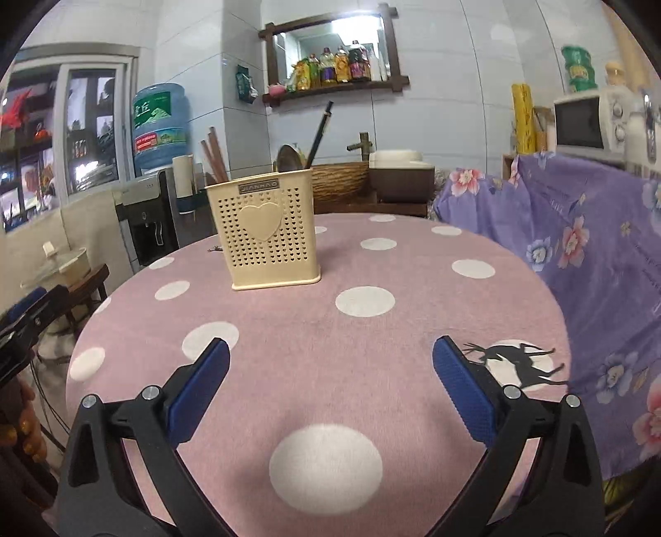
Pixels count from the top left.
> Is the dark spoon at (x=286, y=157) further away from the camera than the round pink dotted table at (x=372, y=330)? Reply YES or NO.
YES
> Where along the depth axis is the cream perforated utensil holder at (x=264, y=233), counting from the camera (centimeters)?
About 32.2 cm
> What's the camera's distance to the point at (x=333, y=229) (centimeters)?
About 60.6 cm
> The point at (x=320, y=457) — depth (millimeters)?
About 129 mm
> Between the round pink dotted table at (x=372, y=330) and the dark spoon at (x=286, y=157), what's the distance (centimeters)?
About 25.1 cm
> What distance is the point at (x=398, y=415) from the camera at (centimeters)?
About 15.4 cm
